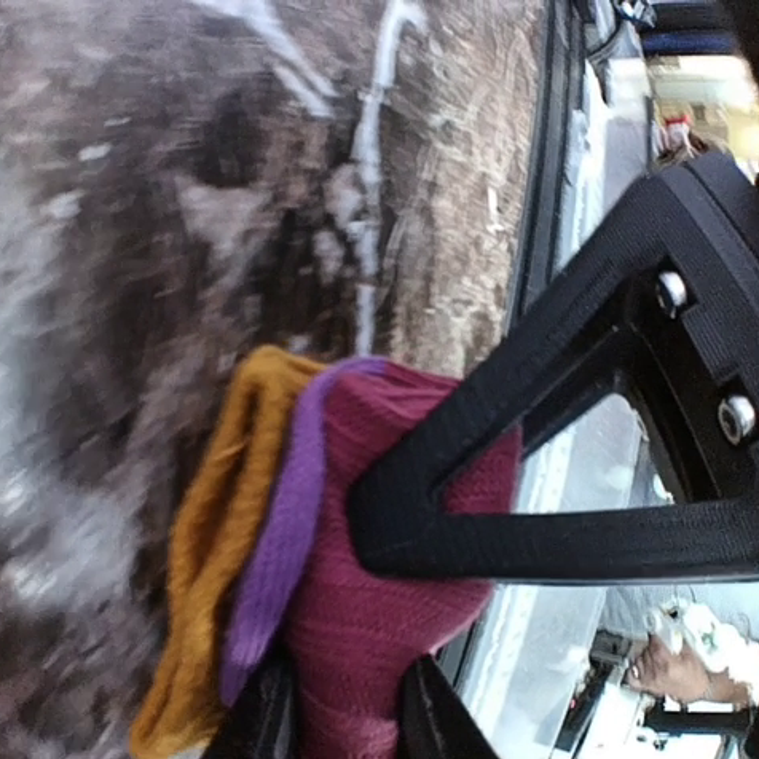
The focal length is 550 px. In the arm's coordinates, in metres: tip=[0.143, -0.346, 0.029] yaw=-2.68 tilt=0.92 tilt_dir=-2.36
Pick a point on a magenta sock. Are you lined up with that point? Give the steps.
Magenta sock: pixel (386, 613)
Going straight down, the gripper lands at: (265, 631)
Offset right in the image ≈ 0.000 m
Offset up in the image ≈ 0.017 m
Image right, in the arm's axes = (cos(yaw), sin(yaw)) = (cos(-2.68), sin(-2.68)) = (-0.895, -0.445)
Image up, in the arm's axes = (-sin(yaw), cos(yaw)) = (0.445, -0.895)
Move = offset right × image right + offset up × image up = 0.000 × (-0.895, -0.445) + 0.017 × (0.445, -0.895) = (0.008, -0.015) m
New position = tip + move = (0.143, -0.346) + (0.008, -0.015) = (0.151, -0.361) m
Distance to move = √(0.008² + (-0.015)²) = 0.017 m
Lined up (within 0.02 m)? 0.017 < 0.02, so yes
